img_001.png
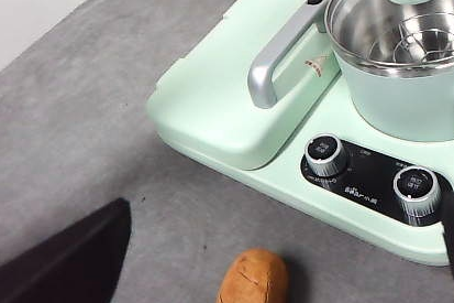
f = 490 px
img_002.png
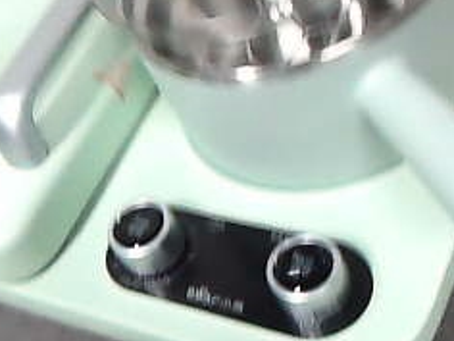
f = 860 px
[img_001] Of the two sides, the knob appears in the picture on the right.
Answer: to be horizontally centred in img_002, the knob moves right.
